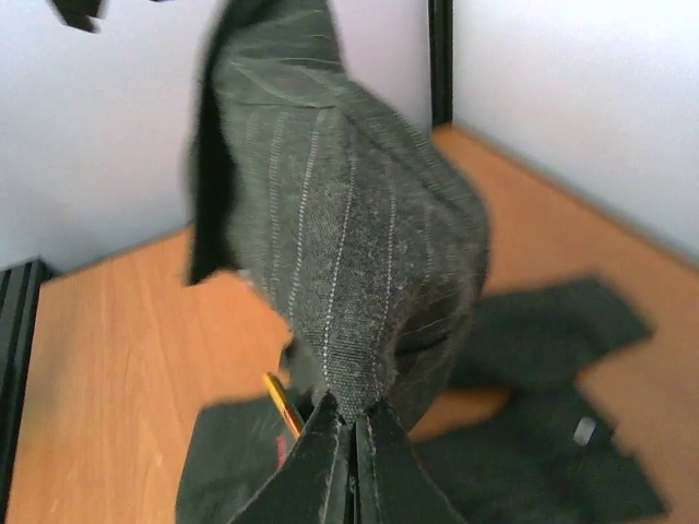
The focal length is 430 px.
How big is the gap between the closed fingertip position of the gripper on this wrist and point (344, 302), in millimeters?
23

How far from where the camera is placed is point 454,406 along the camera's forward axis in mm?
381

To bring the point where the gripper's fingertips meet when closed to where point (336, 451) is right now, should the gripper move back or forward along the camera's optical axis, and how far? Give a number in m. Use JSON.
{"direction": "back", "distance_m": 0.030}

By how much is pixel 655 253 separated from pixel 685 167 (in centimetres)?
9.5

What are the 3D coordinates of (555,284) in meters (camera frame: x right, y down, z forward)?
(0.218, 0.026, 0.449)

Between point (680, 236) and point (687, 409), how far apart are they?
22.6cm

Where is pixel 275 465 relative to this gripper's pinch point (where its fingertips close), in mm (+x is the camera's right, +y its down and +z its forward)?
(-62, 137, 255)

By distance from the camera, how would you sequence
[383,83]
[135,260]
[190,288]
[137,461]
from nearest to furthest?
[137,461]
[190,288]
[135,260]
[383,83]

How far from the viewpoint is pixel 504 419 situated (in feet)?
1.19

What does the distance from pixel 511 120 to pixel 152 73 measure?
531 millimetres

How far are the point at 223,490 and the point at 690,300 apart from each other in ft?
1.56

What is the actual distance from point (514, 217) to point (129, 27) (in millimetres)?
535

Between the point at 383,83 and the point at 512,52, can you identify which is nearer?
the point at 512,52

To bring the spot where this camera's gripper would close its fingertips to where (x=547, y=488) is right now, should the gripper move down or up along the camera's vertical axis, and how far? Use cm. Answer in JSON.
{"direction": "down", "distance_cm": 13.6}

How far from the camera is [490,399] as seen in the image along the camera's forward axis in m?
0.38

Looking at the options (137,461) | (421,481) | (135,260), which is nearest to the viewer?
(421,481)

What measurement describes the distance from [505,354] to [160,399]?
349mm

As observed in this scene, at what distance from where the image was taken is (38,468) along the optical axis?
401mm

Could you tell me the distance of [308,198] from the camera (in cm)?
10.9

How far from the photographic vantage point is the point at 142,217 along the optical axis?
0.69 meters

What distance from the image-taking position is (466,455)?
1.108 ft

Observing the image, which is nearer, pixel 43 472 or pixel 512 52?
pixel 43 472

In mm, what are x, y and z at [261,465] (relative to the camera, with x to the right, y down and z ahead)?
(-74, 174, 360)

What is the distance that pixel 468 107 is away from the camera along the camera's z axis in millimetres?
751

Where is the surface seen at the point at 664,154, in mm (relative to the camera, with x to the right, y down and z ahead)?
(345, -115, 462)

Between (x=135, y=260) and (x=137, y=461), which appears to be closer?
(x=137, y=461)

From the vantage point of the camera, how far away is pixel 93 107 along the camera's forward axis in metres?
0.57
